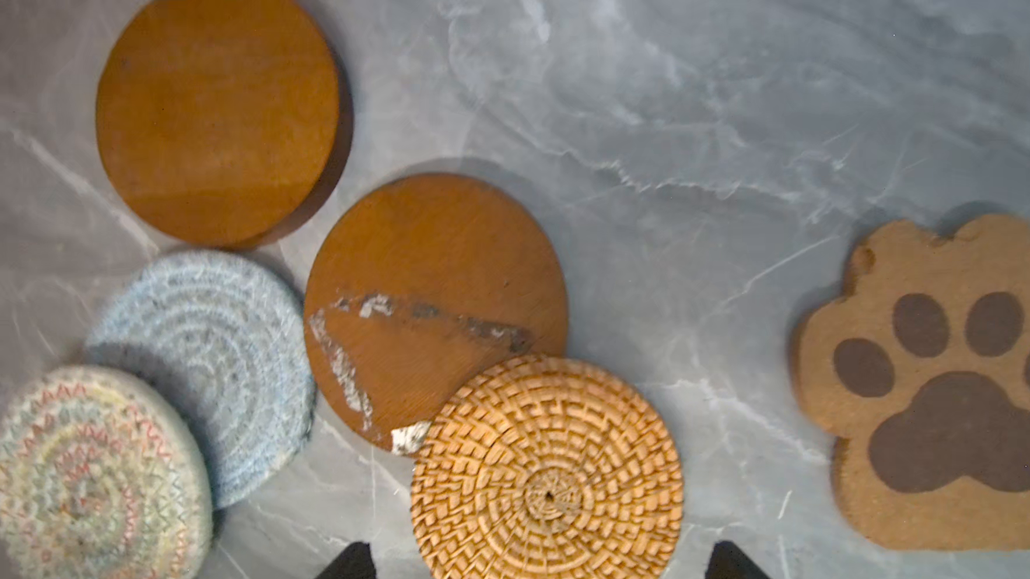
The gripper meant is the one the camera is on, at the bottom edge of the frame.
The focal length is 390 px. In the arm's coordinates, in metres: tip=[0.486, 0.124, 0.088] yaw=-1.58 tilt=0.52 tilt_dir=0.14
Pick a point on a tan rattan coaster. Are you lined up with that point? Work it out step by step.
Tan rattan coaster: at (550, 487)
Going straight down, the gripper lands at: (555, 481)
Offset right in the image ~ -0.002 m
Offset up in the image ~ -0.002 m
Image right, in the arm's axes = (cos(yaw), sin(yaw)) = (cos(-1.58), sin(-1.58)) = (-0.009, -1.000)
Image up, in the arm's axes = (-sin(yaw), cos(yaw)) = (1.000, -0.009)
Move = offset right * image right + offset up * image up = -0.002 * (-0.009, -1.000) + (-0.002) * (1.000, -0.009) = (-0.002, 0.002) m
New position = tip + move = (0.486, 0.124) + (-0.002, 0.002) = (0.484, 0.126) m
Length of the move = sqrt((-0.002)**2 + 0.002**2) = 0.003 m
Lined up (within 0.02 m)? 0.003 < 0.02, so yes
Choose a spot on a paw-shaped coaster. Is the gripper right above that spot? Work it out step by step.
Paw-shaped coaster: at (958, 368)
Going straight down, the gripper lands at: (555, 481)
Offset right in the image ~ 0.156 m
Offset up in the image ~ 0.042 m
Image right, in the arm's axes = (cos(yaw), sin(yaw)) = (cos(-1.58), sin(-1.58)) = (-0.009, -1.000)
Image up, in the arm's axes = (-sin(yaw), cos(yaw)) = (1.000, -0.009)
Move = offset right * image right + offset up * image up = 0.156 * (-0.009, -1.000) + 0.042 * (1.000, -0.009) = (0.041, -0.156) m
New position = tip + move = (0.486, 0.124) + (0.041, -0.156) = (0.527, -0.032) m
Length of the move = sqrt(0.041**2 + (-0.156)**2) = 0.161 m
Lined up (within 0.02 m)? 0.161 >= 0.02, so no
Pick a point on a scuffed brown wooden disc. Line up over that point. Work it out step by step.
Scuffed brown wooden disc: at (437, 295)
Going straight down, the gripper lands at: (555, 481)
Offset right in the image ~ -0.048 m
Offset up in the image ~ 0.070 m
Image right, in the arm's axes = (cos(yaw), sin(yaw)) = (cos(-1.58), sin(-1.58)) = (-0.009, -1.000)
Image up, in the arm's axes = (-sin(yaw), cos(yaw)) = (1.000, -0.009)
Move = offset right * image right + offset up * image up = -0.048 * (-0.009, -1.000) + 0.070 * (1.000, -0.009) = (0.070, 0.047) m
New position = tip + move = (0.486, 0.124) + (0.070, 0.047) = (0.556, 0.171) m
Length of the move = sqrt(0.070**2 + 0.047**2) = 0.084 m
Lined up to begin with (within 0.02 m)? 0.084 >= 0.02, so no
